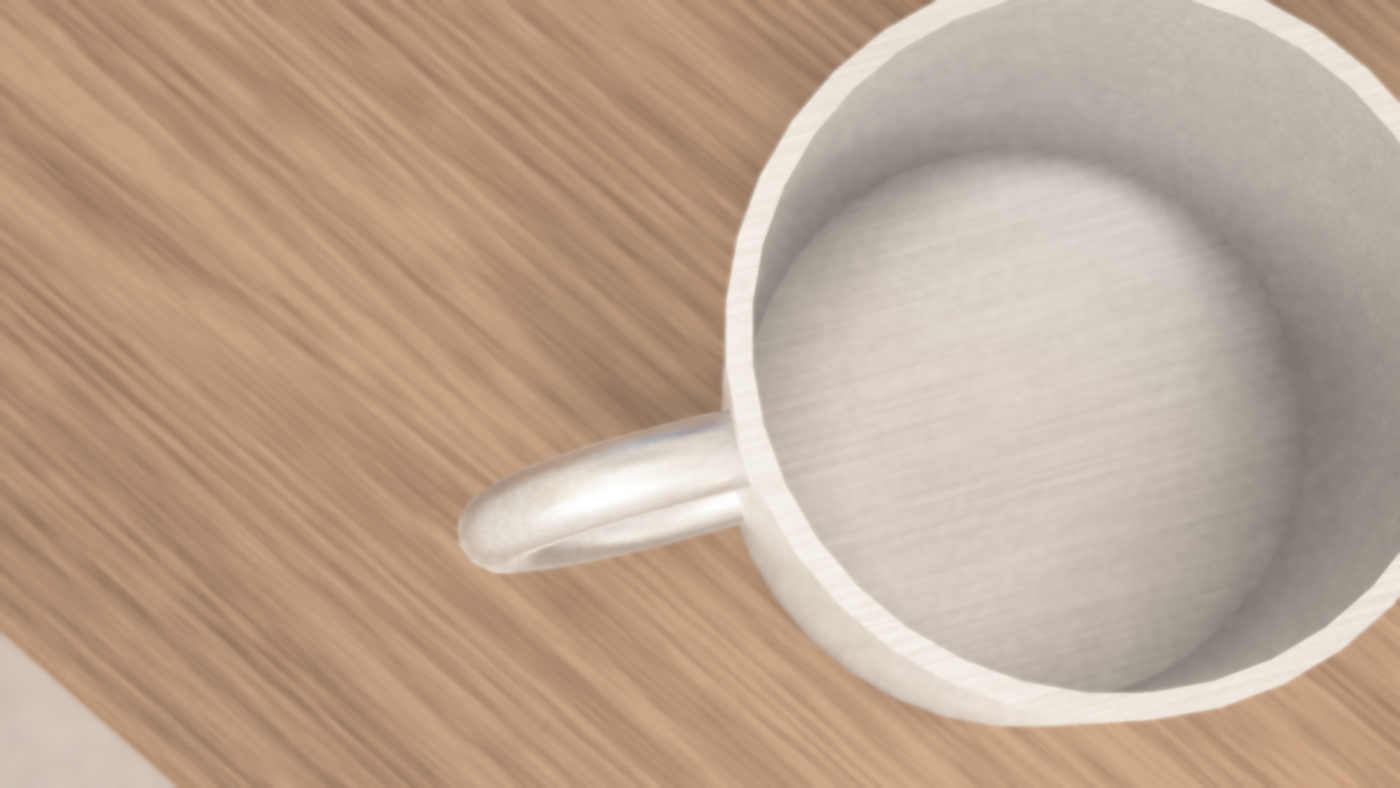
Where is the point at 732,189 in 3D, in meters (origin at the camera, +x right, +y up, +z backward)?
(0.005, 0.031, -0.361)

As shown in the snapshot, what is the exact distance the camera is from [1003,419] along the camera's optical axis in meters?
0.352

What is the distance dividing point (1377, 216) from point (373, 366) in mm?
147

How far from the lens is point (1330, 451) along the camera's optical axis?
334 mm

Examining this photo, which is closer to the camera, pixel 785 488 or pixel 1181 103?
pixel 785 488

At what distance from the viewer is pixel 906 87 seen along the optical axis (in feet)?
0.993

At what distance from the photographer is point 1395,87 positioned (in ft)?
1.193

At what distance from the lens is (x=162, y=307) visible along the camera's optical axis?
1.178 ft

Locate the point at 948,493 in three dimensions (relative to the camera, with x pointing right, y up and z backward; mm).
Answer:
(36, -15, -351)

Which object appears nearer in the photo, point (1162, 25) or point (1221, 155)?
point (1162, 25)

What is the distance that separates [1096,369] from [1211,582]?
3.5cm

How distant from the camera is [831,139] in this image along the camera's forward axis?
0.296 m

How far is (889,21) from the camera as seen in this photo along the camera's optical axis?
0.365 m

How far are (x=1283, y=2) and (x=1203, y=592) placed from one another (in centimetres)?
9.2

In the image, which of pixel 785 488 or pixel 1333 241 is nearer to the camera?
pixel 785 488

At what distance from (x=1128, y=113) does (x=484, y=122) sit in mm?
97

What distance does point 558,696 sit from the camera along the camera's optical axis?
0.350m
